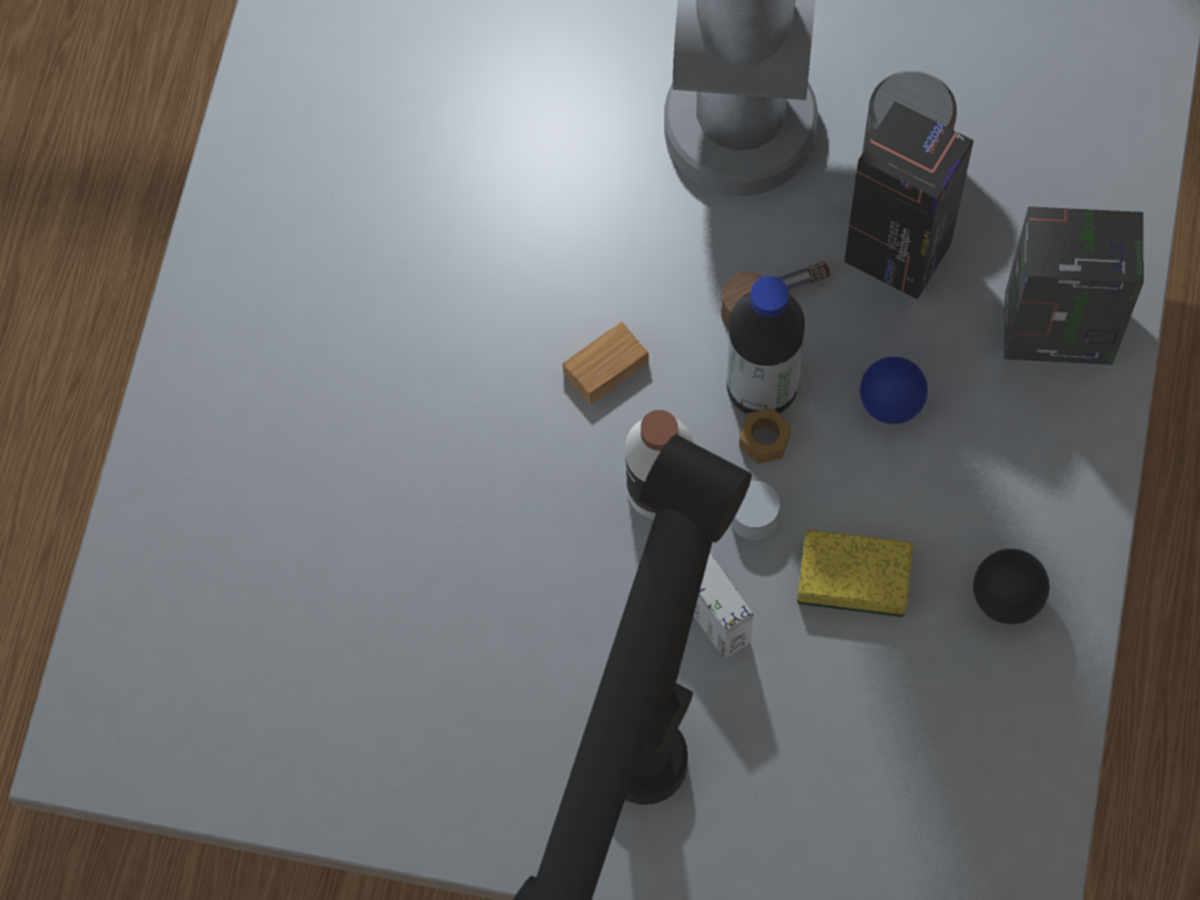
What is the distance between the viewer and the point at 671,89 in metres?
2.373

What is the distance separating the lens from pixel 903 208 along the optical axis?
2198 mm

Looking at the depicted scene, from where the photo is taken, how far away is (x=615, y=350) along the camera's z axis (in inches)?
90.29

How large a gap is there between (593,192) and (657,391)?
0.648ft

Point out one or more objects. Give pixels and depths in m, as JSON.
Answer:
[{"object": "battery", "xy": [806, 275], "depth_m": 2.325}, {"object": "block", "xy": [605, 362], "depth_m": 2.290}]

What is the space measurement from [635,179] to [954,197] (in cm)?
30.1

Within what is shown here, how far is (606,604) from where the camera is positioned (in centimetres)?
223.3

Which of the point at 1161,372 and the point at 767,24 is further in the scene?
the point at 1161,372

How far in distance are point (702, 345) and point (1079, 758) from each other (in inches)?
18.54

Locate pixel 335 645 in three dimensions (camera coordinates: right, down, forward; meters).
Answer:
(-0.217, 0.160, 2.226)

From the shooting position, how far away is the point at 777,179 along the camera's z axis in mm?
2353

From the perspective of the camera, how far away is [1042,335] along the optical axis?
225.5 centimetres

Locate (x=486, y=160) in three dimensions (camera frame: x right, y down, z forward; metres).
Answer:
(-0.100, -0.255, 2.389)

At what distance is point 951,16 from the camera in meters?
2.432

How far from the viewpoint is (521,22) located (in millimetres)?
2440

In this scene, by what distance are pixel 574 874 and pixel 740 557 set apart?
516mm

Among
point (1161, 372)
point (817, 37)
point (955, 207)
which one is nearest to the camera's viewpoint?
point (955, 207)

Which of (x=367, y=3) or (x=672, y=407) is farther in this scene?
(x=367, y=3)
